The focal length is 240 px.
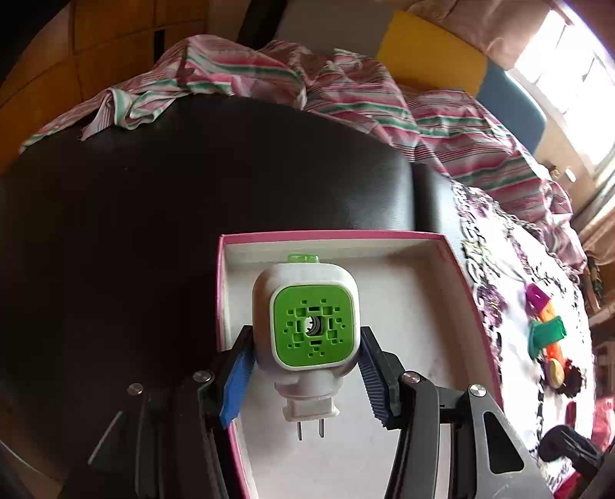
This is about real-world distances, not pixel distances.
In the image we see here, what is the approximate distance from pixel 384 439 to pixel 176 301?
174 mm

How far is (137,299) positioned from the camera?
14.2 centimetres

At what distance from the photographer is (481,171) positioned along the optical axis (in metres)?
0.445

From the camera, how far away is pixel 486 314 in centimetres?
19.8

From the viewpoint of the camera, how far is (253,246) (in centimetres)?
15.3

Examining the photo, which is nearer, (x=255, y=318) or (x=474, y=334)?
(x=255, y=318)

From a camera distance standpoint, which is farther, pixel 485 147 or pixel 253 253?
pixel 485 147

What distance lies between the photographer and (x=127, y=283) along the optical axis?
14.5 centimetres

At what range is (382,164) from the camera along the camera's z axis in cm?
29.5

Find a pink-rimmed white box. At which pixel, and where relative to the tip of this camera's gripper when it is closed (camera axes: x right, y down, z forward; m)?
[423, 307], offset (0.100, -0.001, 0.050)

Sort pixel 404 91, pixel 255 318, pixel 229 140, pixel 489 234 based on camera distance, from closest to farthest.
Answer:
1. pixel 255 318
2. pixel 229 140
3. pixel 489 234
4. pixel 404 91

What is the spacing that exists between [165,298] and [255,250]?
7.6cm

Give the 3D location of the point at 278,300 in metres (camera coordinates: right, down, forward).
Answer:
(-0.011, 0.013, 0.097)

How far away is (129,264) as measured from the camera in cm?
15.2

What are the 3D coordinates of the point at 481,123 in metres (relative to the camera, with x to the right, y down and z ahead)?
(0.502, -0.413, 0.436)

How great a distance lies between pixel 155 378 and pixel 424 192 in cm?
35.9

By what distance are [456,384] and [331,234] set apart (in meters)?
0.162

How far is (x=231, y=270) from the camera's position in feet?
0.530
